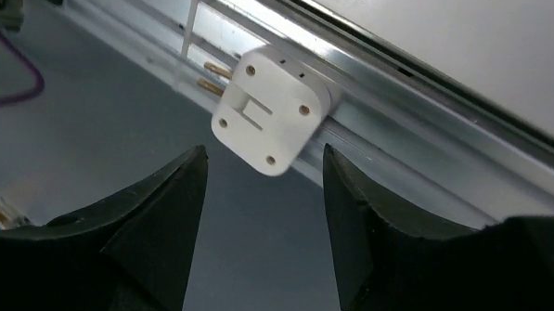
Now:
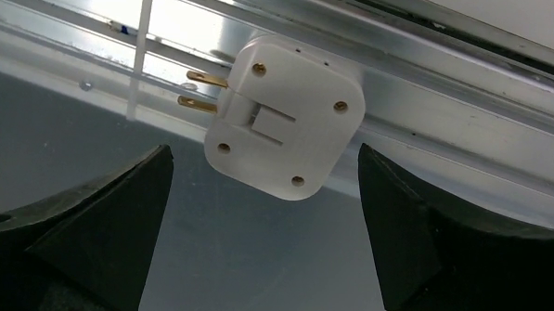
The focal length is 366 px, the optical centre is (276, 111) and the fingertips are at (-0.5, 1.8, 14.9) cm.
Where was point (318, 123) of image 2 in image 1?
[288, 119]
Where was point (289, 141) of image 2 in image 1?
[267, 128]
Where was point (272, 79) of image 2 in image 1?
[258, 79]
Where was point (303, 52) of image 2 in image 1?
[286, 63]
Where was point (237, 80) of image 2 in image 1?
[237, 75]
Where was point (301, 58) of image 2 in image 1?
[279, 67]
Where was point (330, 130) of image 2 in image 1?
[296, 126]
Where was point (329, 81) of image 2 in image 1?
[297, 89]
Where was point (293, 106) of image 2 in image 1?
[271, 102]
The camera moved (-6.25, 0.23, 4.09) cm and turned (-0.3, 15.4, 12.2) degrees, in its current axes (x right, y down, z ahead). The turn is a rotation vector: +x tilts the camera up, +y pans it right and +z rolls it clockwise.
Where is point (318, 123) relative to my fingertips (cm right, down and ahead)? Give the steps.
In image 1: (288, 119)
Lens distortion: small
With the camera's turn undone = (288, 119) rotated by (0.3, -15.4, -12.2) degrees = (190, 125)
Parallax in x = 190 - 318 = -128 px
Pixels from centre = 190 - 276 = -86 px
Depth = (focal length * move right - pixels from centre * move ahead) / parallax = (366 * (-6.25) - (-86) * 4.09) / (-128) = (-2287.5 - (-351.74)) / (-128) = -1935.76 / (-128) = 15.1 cm
Right of the camera = (x - centre x) * depth / focal length = (318 - 276) * 15.1 / 366 = 1.7 cm
Down from the camera = (y - centre y) * depth / focal length = (123 - 111) * 15.1 / 366 = 0.5 cm
Offset = (right, down, depth) - fingertips = (1.7, 0.5, 15.1) - (-0.5, 1.8, 14.9) = (2.2, -1.3, 0.2) cm
Between the fingers? maybe
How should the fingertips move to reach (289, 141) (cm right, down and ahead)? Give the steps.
In image 1: (267, 128)
Lens distortion: small
With the camera's turn undone = (267, 128) rotated by (0.3, -15.4, -12.2) degrees = (170, 139)
Parallax in x = 170 - 289 = -119 px
Pixels from centre = 170 - 276 = -106 px
Depth = (focal length * move right - pixels from centre * move ahead) / parallax = (366 * (-6.25) - (-106) * 4.09) / (-119) = (-2287.5 - (-433.54)) / (-119) = -1853.96 / (-119) = 15.6 cm
Right of the camera = (x - centre x) * depth / focal length = (289 - 276) * 15.6 / 366 = 0.6 cm
Down from the camera = (y - centre y) * depth / focal length = (141 - 111) * 15.6 / 366 = 1.3 cm
Offset = (right, down, depth) - fingertips = (0.6, 1.3, 15.6) - (-0.5, 1.8, 14.9) = (1.1, -0.5, 0.7) cm
Between the fingers? maybe
